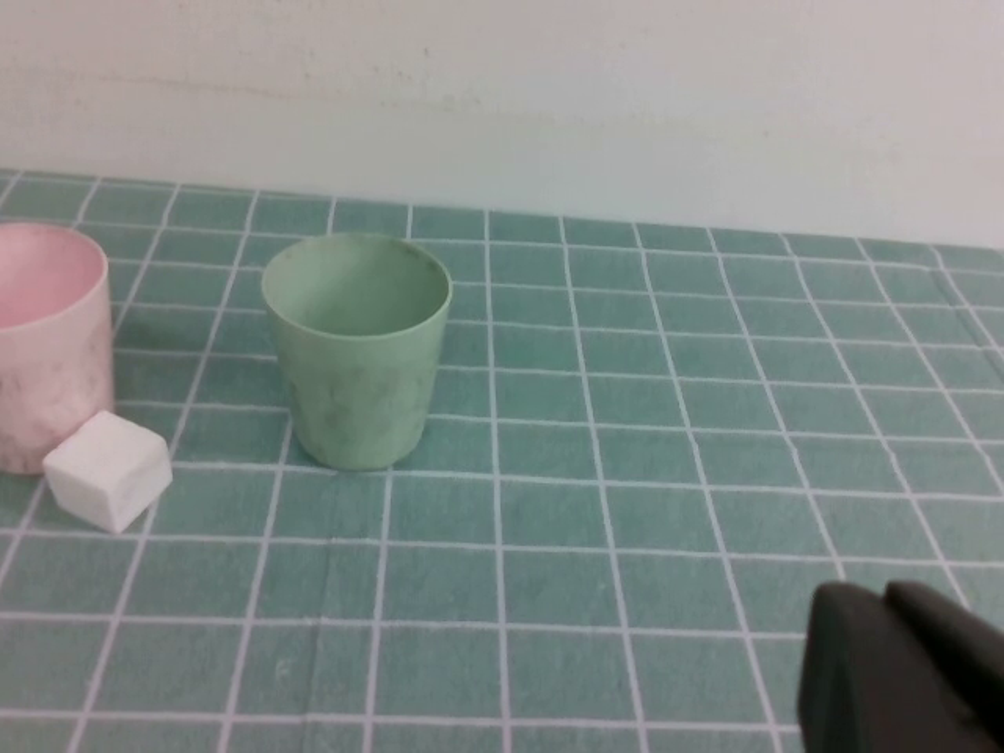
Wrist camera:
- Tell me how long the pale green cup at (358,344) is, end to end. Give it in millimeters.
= 107
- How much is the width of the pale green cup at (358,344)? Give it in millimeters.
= 67
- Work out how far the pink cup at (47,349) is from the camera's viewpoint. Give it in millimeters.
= 368
